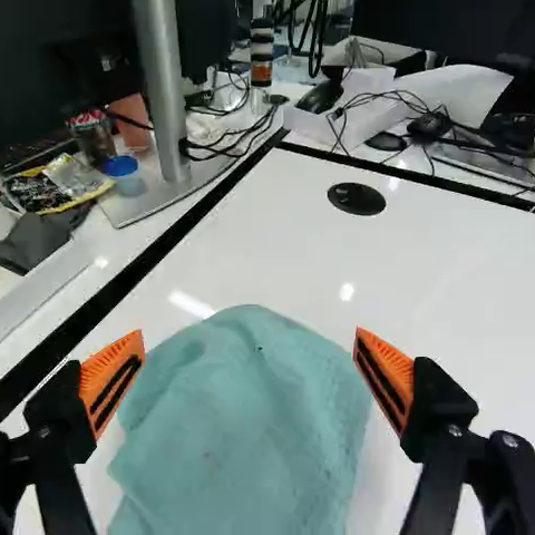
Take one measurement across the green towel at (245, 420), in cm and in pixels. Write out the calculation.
Physical size ≈ 18.0 cm
Endpoints: (119, 420), (366, 420)
Size in the image = 366 − 119 = 247 px
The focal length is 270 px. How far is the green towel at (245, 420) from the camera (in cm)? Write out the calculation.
Depth = focal length × physical size / size in the image = 270 × 18.0 / 247 = 19.7 cm
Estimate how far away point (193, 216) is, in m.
0.386
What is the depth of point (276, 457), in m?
0.172
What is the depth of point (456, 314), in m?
0.280
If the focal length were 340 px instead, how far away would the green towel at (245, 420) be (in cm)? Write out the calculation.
Depth = focal length × physical size / size in the image = 340 × 18.0 / 247 = 24.8 cm
